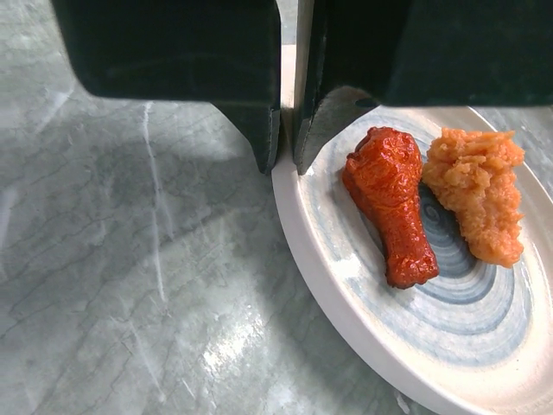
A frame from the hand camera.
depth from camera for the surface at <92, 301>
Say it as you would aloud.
Ten centimetres.
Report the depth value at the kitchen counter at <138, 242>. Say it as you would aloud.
Eleven centimetres.
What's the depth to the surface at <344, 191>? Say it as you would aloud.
Fifteen centimetres.
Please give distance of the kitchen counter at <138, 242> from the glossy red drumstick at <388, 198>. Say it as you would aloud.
Ten centimetres.
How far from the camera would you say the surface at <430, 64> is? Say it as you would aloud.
Three centimetres.
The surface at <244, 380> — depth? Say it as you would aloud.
Eleven centimetres.
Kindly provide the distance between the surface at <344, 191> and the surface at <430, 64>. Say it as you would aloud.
Twelve centimetres.
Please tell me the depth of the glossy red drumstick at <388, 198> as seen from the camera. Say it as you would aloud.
Fourteen centimetres.
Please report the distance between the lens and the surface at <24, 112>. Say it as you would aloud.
Twelve centimetres.
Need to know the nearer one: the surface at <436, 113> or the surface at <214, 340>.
The surface at <214, 340>.
